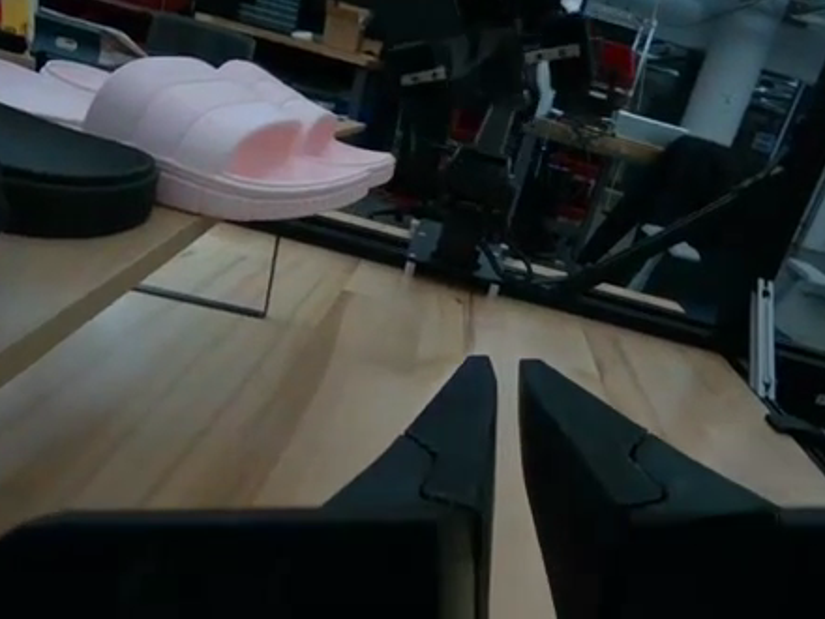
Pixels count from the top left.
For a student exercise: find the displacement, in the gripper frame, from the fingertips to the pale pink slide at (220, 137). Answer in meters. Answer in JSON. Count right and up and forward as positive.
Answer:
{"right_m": -0.127, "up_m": 0.022, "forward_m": 0.213}
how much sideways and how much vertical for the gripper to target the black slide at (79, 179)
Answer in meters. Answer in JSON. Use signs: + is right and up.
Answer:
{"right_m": -0.157, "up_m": 0.014}
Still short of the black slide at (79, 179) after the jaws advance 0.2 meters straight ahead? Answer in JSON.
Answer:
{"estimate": false}
